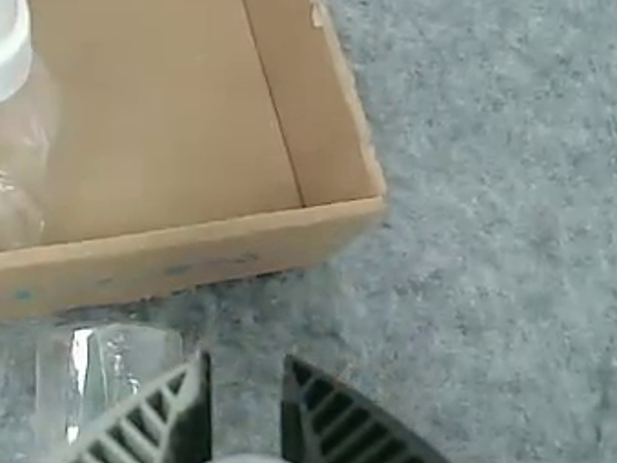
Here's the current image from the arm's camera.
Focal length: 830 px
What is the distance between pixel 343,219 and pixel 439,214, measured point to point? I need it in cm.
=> 9.0
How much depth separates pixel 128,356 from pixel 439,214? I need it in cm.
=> 7.8
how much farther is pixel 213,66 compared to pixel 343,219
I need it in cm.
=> 6.1
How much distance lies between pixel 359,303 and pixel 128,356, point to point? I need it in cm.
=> 9.3
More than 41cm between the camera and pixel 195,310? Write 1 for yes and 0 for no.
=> 0
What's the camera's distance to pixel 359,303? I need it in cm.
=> 31.4
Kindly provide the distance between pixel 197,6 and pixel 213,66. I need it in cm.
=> 2.5
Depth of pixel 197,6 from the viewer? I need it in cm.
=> 32.8
